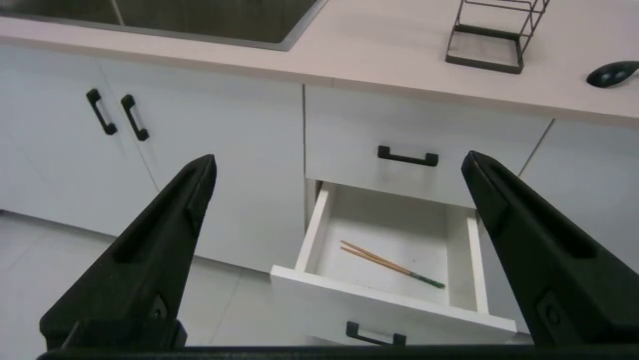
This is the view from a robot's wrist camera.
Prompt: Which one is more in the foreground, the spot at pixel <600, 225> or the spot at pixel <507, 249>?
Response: the spot at pixel <507, 249>

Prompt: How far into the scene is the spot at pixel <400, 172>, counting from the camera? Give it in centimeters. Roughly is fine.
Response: ~61 centimeters

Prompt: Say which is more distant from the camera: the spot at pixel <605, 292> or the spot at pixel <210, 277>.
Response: the spot at pixel <210, 277>

